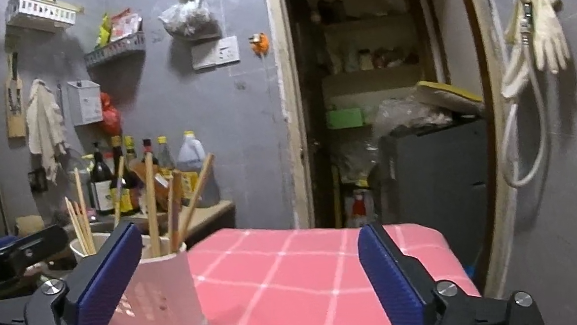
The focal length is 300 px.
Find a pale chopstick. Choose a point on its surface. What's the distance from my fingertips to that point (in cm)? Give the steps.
Where the fingertips would meet: pixel (248, 224), depth: about 12.9 cm
Pale chopstick: pixel (209, 160), depth: about 33.8 cm
Forward = object depth - fingertip depth = 33.8 - 12.9 = 20.9 cm
Right of the fingertips: about -4.2 cm
Down from the fingertips: about -1.5 cm
Straight-line distance = sqrt(forward^2 + right^2 + down^2) = sqrt(20.9^2 + (-4.2)^2 + (-1.5)^2) = 21.4 cm
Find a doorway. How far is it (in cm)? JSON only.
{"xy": [376, 6], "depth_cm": 195.2}
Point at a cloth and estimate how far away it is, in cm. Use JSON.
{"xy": [47, 142], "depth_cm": 86.0}
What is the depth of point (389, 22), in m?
1.933
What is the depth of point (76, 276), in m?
0.076
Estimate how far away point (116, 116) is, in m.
1.134
